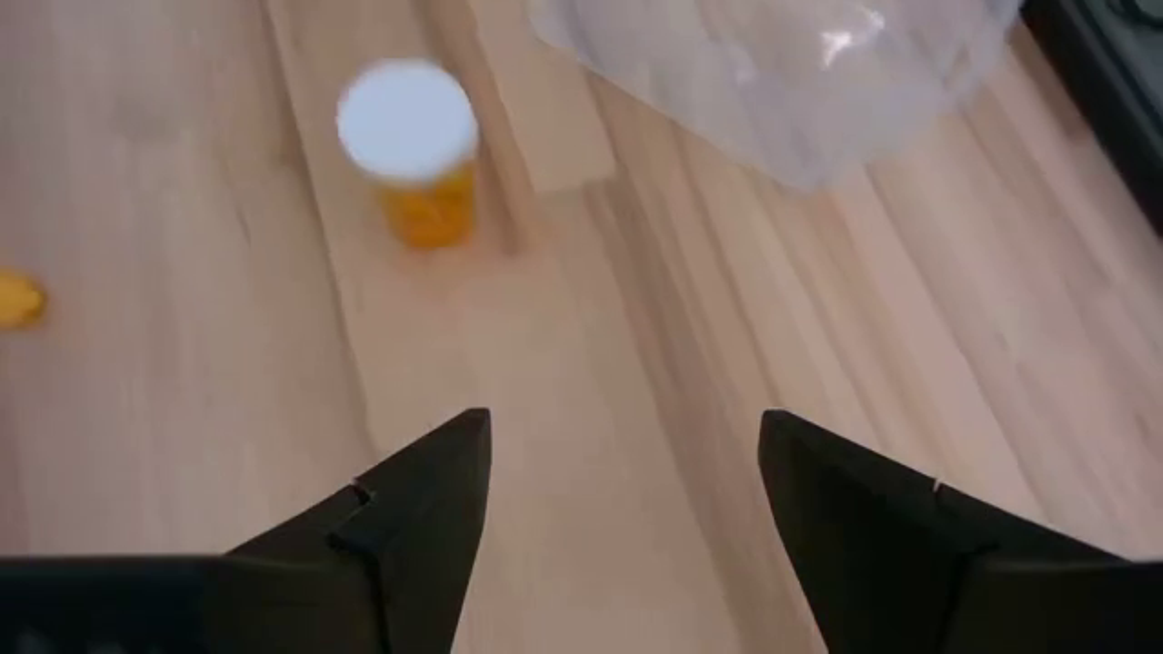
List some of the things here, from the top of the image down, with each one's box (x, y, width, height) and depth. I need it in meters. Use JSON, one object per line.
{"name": "clear plastic bag", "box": [532, 0, 489, 189], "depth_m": 0.297}
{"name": "black plastic tray", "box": [1023, 0, 140, 234], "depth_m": 0.298}
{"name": "small yellow object", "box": [336, 60, 144, 189], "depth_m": 0.197}

